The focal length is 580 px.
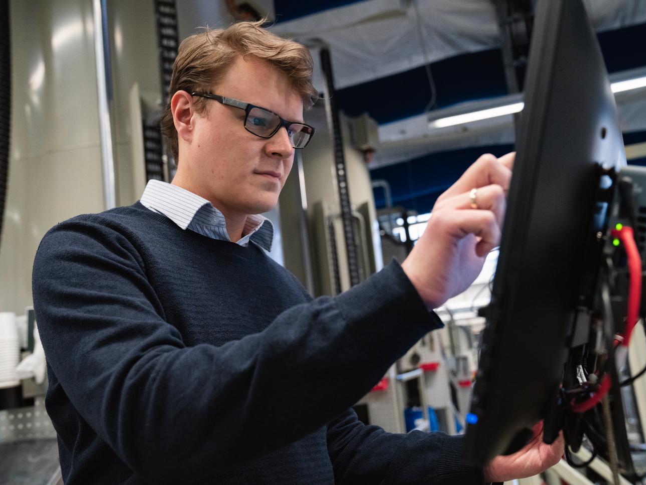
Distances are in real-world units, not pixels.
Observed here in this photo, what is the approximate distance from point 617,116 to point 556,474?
199cm

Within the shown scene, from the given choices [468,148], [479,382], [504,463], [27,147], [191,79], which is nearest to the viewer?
[479,382]

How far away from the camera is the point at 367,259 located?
4.37 metres

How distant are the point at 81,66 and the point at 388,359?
6.59 ft

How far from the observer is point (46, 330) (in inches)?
26.5

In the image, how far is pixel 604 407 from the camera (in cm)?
56

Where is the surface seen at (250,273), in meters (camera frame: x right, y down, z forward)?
(-0.13, 0.06, 1.06)

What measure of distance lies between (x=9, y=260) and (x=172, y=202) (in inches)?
58.4

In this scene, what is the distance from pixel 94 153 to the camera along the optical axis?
2.09 metres

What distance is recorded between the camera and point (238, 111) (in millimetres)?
950

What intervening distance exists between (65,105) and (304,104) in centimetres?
134

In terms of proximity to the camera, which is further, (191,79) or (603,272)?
(191,79)

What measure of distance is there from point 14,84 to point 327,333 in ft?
7.16

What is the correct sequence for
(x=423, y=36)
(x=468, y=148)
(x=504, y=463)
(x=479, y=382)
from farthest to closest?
(x=468, y=148), (x=423, y=36), (x=504, y=463), (x=479, y=382)

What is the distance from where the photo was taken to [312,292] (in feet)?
12.9

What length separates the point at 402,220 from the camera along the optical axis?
5.69 meters

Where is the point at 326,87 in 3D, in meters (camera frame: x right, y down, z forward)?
(0.02, -1.11, 4.14)

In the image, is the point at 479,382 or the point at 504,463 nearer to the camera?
the point at 479,382

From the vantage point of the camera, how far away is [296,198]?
3.74 m

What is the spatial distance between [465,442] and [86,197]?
190 centimetres

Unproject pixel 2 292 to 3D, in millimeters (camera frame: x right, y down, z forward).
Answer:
(-1199, 188, 2165)

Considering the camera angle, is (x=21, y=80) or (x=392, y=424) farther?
(x=392, y=424)

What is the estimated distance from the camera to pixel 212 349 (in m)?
0.57
